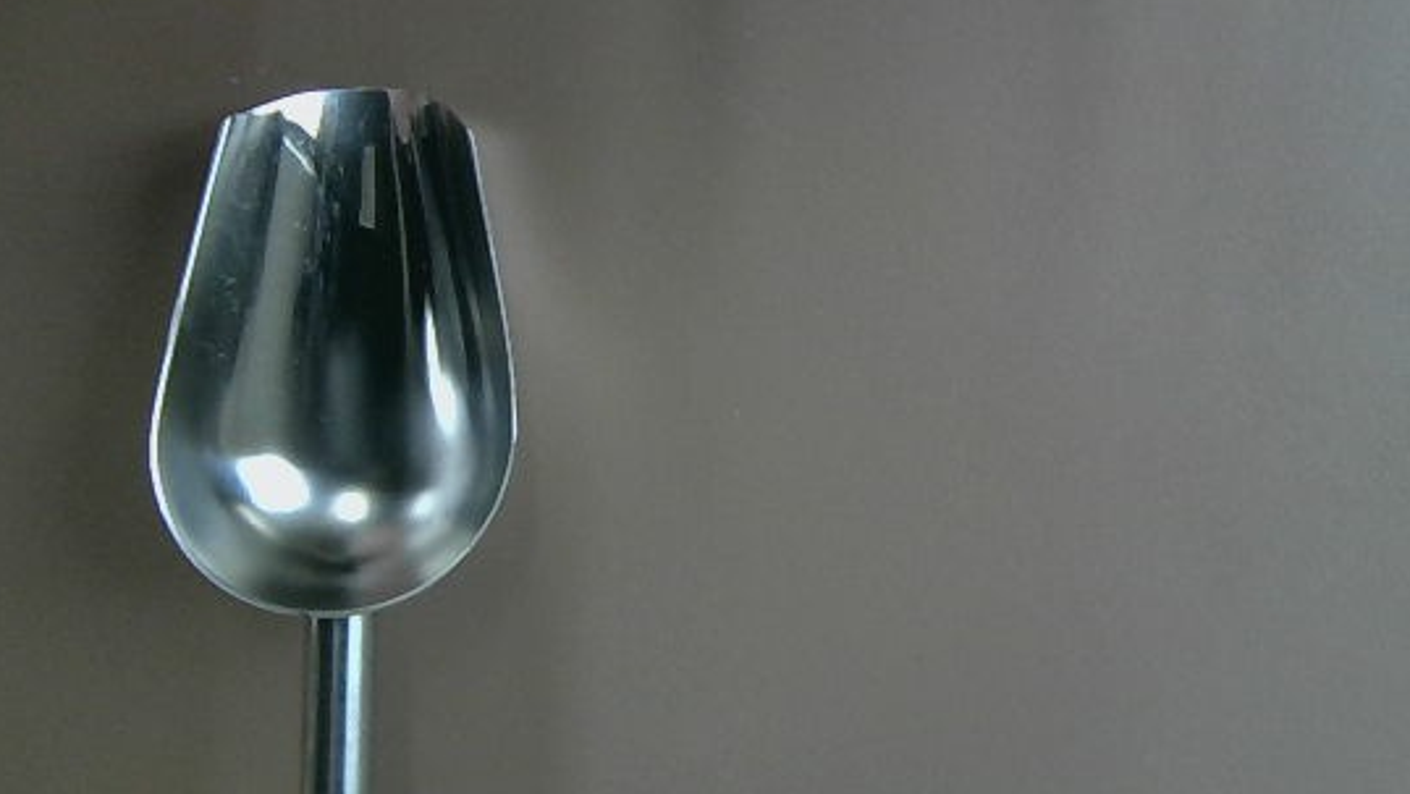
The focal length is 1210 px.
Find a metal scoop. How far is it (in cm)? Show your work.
Position in the image: (336, 386)
Endpoints: (153, 481), (468, 550)
Size in pixels = sqrt((468 - 153)**2 + (550 - 481)**2) = 322 px
Physical size ~ 8.5 cm
Distance from the camera = focal length * physical size / size in pixels = 1210 * 8.5 / 322 = 31.9 cm
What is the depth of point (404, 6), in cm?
35.6
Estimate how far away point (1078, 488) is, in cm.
38.3
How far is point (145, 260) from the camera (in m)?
0.360
